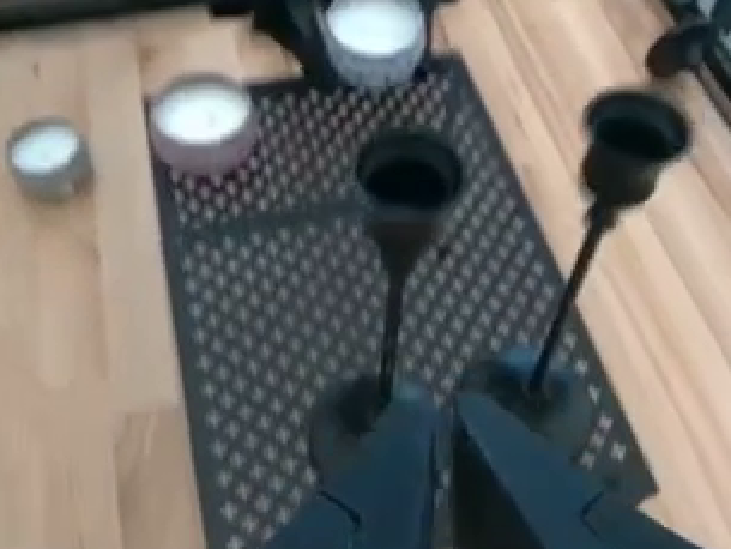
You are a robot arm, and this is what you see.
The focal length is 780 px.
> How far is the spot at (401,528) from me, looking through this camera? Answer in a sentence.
I'd estimate 6.6 cm.
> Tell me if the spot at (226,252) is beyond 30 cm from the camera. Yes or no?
yes
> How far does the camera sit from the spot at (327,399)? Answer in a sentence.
It's about 38.2 cm away.
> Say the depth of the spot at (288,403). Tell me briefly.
Approximately 38.6 cm.
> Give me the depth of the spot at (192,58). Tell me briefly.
About 72.9 cm from the camera.
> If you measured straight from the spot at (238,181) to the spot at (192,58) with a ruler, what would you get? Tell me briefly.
Roughly 30.9 cm in a straight line.
